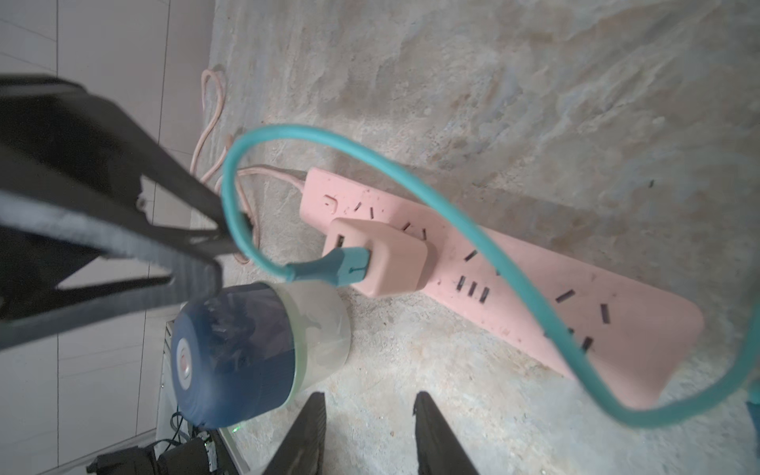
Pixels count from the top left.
1. Where is the pink adapter at x=634, y=325 left-right relative to the gripper fingers, and how far? Roughly is fine.
10 centimetres to the right
2. Forward gap along the tool axis between gripper tips and the pink adapter at x=634, y=325? Roughly is fine.
Approximately 2 centimetres
3. How much higher or lower than the tool line is the pink adapter at x=634, y=325, as seen by the wrist camera? Roughly is fine.
2 centimetres up
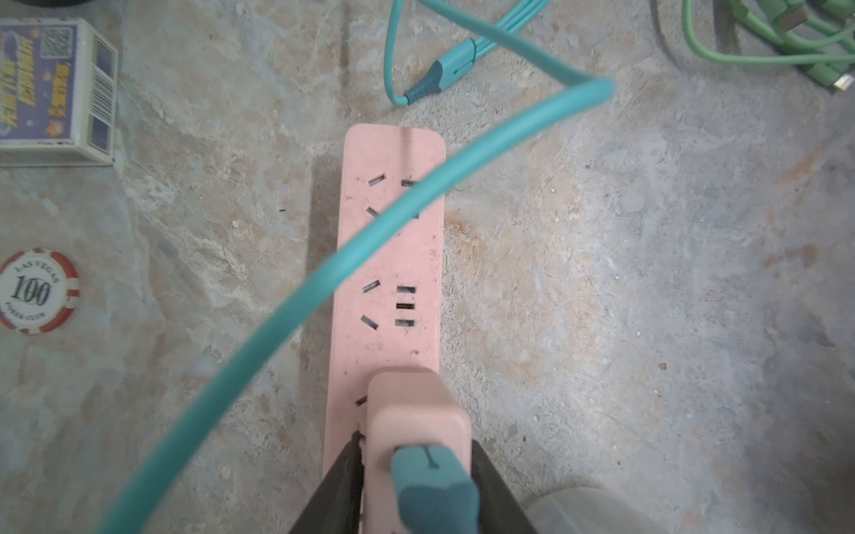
4. Where is the pink power strip left-right relative to the gripper fingers, and how far? Roughly is fine.
1 centimetre to the left
5. Forward gap along the tool axis between gripper tips and the pink power strip? Roughly is fine.
Approximately 4 centimetres
6. How much higher or lower than the tool line is the pink power strip, as seen by the wrist camera? Roughly is fine.
3 centimetres up
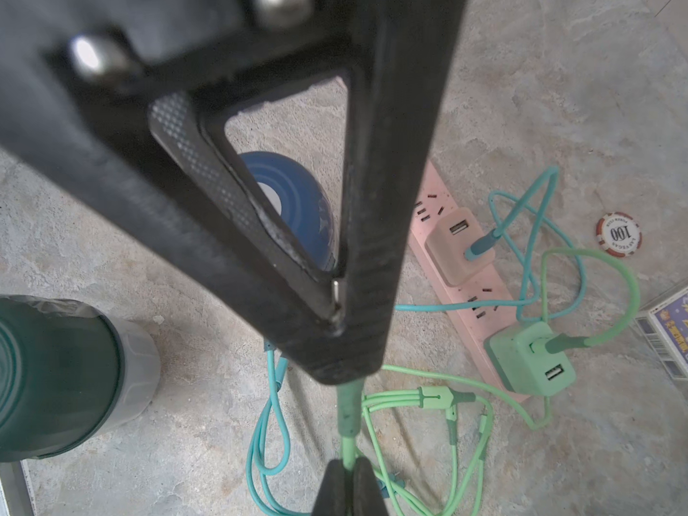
7. Where is the red-and-white chip left-right relative to the gripper fingers, and how far? Roughly is fine.
25 centimetres to the right
8. Forward gap along the tool axis between gripper tips and the red-and-white chip? Roughly is fine.
Approximately 24 centimetres
